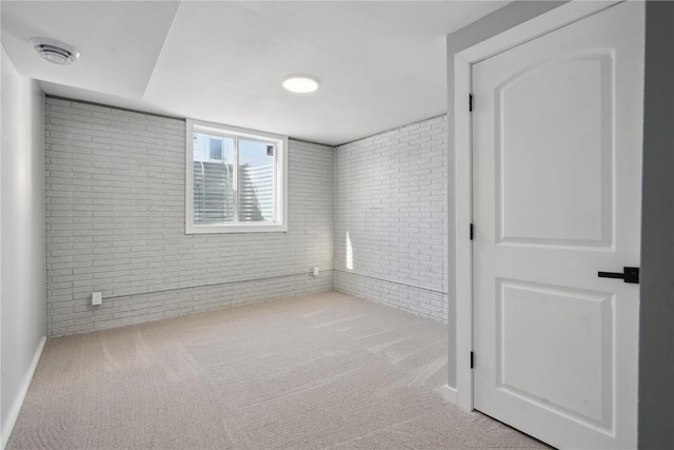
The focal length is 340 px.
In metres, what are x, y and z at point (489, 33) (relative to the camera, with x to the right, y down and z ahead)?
(0.94, -1.18, 2.08)

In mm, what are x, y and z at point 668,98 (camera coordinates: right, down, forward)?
(737, -281, 753)

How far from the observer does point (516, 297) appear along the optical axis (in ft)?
6.55

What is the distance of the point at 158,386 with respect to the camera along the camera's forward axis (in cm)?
253

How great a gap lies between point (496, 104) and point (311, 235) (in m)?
3.91

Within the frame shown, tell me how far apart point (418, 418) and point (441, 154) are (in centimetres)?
304

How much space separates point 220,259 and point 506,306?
12.2 ft

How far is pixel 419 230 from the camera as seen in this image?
4488 mm

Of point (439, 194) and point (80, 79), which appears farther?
point (439, 194)

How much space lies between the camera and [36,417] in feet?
6.95

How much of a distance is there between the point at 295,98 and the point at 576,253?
114 inches

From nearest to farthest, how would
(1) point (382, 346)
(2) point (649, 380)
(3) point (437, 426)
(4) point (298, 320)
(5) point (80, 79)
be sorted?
(2) point (649, 380) < (3) point (437, 426) < (5) point (80, 79) < (1) point (382, 346) < (4) point (298, 320)

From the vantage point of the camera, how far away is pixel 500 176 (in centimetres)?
206

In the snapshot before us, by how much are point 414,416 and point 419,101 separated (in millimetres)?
3010

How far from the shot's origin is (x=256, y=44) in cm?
247

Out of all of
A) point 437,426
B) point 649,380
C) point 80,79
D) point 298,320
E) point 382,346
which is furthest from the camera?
point 298,320

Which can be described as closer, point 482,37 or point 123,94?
point 482,37

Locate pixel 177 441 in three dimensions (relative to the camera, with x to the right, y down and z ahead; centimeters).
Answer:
(-90, 122, 191)

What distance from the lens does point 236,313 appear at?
447cm

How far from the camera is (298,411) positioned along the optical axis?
221 centimetres

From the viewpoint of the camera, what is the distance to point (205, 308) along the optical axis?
4.55m

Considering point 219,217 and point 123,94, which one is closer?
point 123,94

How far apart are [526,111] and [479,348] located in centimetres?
146
